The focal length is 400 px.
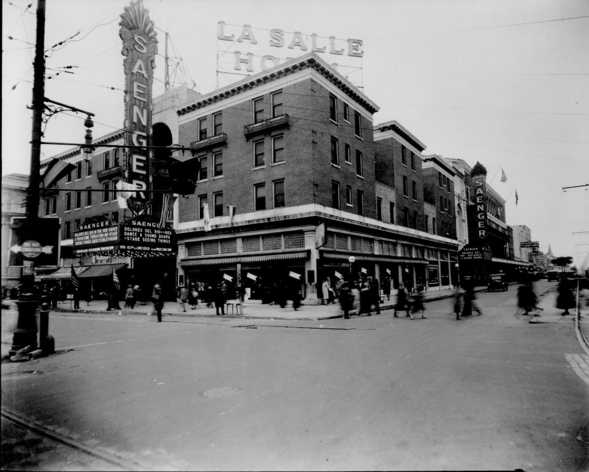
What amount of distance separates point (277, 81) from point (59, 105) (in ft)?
74.4

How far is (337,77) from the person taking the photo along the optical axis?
28.6 metres

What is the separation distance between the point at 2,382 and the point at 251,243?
73.8 feet

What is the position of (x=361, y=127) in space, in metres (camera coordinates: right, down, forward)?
(5.49, -8.90, 32.47)

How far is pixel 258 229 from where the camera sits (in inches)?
1107

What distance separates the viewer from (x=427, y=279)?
138 feet

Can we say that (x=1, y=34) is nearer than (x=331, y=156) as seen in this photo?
Yes

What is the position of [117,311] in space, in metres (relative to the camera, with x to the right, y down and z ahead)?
(-10.38, 4.41, 23.31)

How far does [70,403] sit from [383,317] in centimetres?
1415

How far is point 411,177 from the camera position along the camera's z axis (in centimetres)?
4153

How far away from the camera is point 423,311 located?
17922mm

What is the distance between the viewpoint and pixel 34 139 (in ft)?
21.9

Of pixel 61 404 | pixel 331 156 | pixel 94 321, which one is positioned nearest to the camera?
pixel 61 404

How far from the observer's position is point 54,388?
21.6 ft

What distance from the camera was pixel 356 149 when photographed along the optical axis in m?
31.4

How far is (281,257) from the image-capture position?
87.9 feet

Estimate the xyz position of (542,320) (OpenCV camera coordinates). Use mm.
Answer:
(9173, 3118, 14688)

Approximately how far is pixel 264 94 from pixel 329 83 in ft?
15.2

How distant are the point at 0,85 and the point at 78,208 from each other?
76.3ft

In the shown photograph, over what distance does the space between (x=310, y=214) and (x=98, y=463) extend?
22274 millimetres

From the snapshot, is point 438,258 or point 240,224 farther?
point 438,258

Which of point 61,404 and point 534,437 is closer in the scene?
point 534,437

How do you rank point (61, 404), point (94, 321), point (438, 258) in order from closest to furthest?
point (61, 404) → point (94, 321) → point (438, 258)
